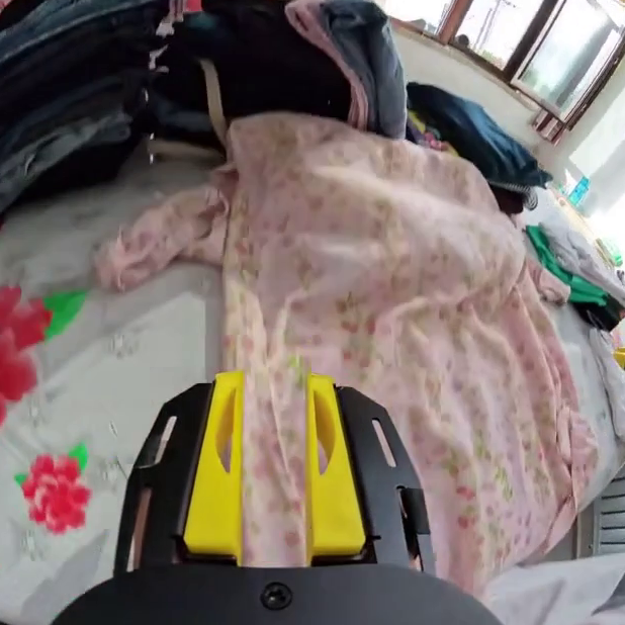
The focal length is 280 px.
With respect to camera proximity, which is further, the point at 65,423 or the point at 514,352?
the point at 514,352

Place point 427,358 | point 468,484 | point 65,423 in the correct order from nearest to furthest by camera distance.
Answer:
point 65,423 < point 468,484 < point 427,358

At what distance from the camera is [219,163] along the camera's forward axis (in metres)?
0.445

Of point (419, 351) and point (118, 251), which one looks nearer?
point (118, 251)

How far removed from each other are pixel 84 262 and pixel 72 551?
310 mm

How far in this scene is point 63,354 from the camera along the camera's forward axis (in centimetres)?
21.0

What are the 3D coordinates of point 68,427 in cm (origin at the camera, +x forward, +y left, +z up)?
(17.7, 21.7, -9.1)

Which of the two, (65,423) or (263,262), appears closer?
(65,423)

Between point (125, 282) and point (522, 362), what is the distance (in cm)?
53.0

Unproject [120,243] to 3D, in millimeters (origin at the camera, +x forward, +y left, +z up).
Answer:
(263, 201, 84)

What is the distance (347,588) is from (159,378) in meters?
0.240

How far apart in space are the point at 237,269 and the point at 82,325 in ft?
0.584

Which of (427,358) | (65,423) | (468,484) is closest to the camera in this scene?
(65,423)

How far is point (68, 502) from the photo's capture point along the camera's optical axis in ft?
0.463

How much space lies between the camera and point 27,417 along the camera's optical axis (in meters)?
0.167

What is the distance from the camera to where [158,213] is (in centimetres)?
30.1

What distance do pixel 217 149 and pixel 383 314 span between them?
356mm

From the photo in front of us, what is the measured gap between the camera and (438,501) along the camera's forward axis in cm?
22.6

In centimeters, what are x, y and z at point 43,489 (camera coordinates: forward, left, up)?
(13.8, 23.1, -13.9)

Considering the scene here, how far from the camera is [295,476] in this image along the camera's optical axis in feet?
0.657

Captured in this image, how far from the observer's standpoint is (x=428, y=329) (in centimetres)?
33.3

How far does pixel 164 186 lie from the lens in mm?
381

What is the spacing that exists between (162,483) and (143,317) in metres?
0.239
